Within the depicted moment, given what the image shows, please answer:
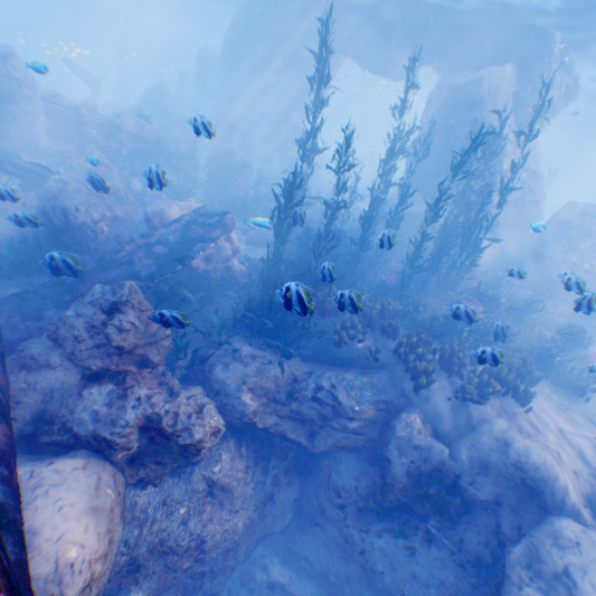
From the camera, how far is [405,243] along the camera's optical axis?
19.6 meters

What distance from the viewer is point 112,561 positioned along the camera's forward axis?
180 inches

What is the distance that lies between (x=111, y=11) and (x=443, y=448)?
6742 centimetres

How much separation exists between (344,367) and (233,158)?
59.2 ft

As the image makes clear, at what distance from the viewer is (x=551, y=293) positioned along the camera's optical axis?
16.3m

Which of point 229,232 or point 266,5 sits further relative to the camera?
point 266,5

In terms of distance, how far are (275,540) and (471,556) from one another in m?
5.41

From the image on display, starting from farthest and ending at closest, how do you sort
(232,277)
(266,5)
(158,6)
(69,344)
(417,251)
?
(158,6)
(266,5)
(232,277)
(417,251)
(69,344)

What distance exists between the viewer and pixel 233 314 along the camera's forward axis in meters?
10.1

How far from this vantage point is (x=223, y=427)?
615 cm

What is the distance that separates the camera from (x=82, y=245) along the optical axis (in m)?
11.5

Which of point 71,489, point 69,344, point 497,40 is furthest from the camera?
point 497,40

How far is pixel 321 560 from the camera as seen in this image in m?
9.94

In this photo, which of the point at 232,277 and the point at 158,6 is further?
the point at 158,6

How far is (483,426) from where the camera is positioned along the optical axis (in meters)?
8.69

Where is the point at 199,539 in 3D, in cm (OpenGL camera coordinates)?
(-204, -504, -749)

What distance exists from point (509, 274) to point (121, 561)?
10.3 m

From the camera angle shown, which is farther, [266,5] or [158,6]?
[158,6]

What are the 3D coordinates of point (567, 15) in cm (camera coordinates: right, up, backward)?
(1238, 1295, -1604)

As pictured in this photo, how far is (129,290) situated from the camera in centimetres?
643

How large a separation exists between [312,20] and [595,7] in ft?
54.1

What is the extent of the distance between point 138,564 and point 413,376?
7.04 m

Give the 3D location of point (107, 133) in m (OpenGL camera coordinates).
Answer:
(-9.70, 8.41, -18.97)
